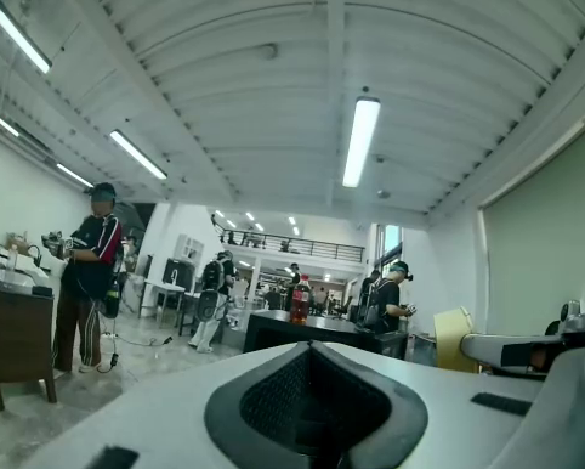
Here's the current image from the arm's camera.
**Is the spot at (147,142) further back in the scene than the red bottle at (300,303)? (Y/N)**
Y

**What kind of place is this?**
It is a large indoor workspace with white walls, a ribbed ceiling and an upper level.

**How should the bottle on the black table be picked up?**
Grip it gently around the middle and keep it upright so that it doesn't tip or get squeezed.

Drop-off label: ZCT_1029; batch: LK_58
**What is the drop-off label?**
The drop-off label is ZCT_1029.

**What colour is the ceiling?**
White

